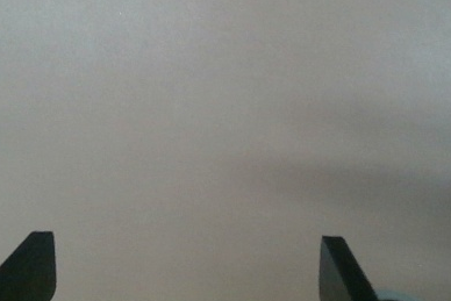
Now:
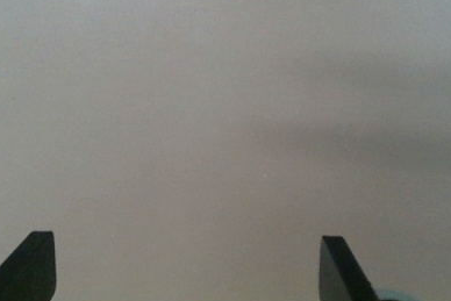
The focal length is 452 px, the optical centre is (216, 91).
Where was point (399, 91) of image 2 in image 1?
[375, 169]
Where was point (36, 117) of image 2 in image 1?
[8, 188]
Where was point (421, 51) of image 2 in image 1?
[396, 131]
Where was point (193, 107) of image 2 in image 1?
[169, 181]
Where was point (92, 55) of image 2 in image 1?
[69, 126]
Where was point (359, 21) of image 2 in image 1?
[336, 100]
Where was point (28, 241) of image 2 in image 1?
on the gripper
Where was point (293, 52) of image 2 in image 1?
[271, 129]
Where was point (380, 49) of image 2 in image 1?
[356, 127]
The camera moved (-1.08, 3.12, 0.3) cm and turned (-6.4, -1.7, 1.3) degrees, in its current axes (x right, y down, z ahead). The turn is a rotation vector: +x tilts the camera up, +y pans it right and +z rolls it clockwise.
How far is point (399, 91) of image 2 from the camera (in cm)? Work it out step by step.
Same point in image 1: (375, 169)
Lens distortion: small
Without the rotation = (375, 169) rotated by (6.4, 1.7, -1.3) degrees = (389, 115)
Shift in y = 115 - 91 = 24 px
Pixels from centre = 115 - 91 = 24 px
Depth = (focal length × move down - pixels from centre × move ahead) / shift = (452 × 3.12 - 24 × 0.3) / 24 = (1410.24 - 7.2) / 24 = 1403.04 / 24 = 58.5 cm
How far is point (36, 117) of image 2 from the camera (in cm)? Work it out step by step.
Same point in image 1: (8, 188)
Lens distortion: small
Without the rotation = (8, 188) rotated by (6.4, 1.7, -1.3) degrees = (29, 140)
Shift in y = 140 - 117 = 23 px
Pixels from centre = 140 - 91 = 49 px
Depth = (focal length × move down - pixels from centre × move ahead) / shift = (452 × 3.12 - 49 × 0.3) / 23 = (1410.24 - 14.7) / 23 = 1395.54 / 23 = 60.7 cm
